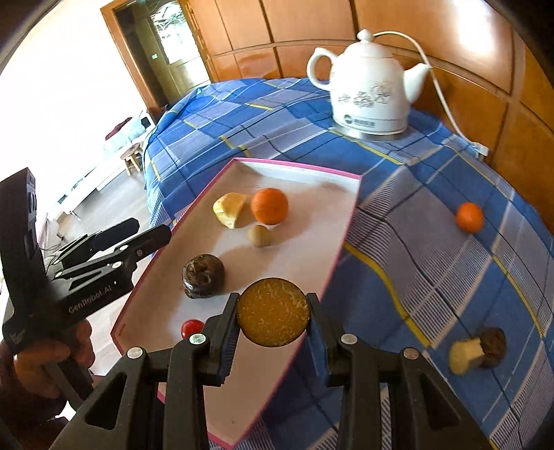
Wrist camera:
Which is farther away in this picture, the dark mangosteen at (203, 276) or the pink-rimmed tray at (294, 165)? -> pink-rimmed tray
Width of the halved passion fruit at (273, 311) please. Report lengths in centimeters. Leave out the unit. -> 3.6
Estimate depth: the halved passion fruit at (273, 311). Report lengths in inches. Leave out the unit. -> 3.9
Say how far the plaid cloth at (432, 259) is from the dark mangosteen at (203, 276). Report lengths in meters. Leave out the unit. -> 0.239
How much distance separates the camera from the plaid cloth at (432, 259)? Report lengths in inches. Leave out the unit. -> 7.0
